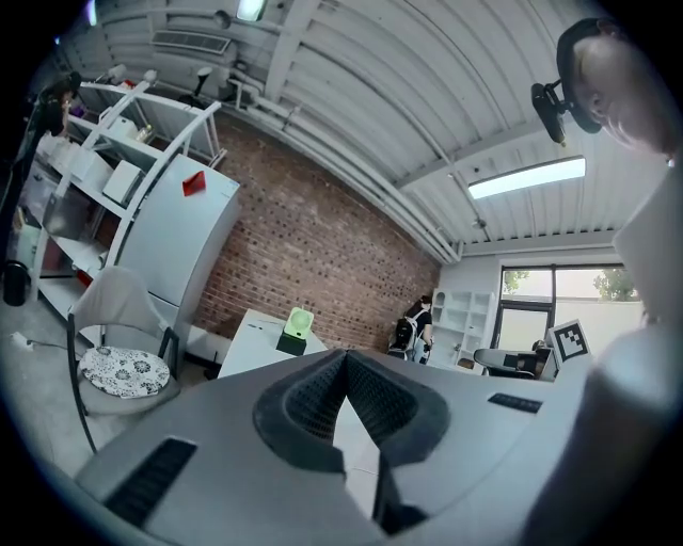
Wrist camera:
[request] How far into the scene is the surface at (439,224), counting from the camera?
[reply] About 2.54 metres from the camera.
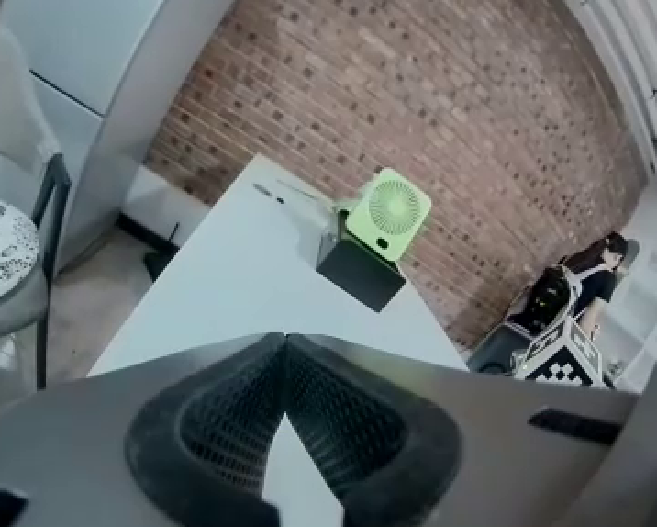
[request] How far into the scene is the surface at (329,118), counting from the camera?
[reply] About 1.13 metres from the camera.
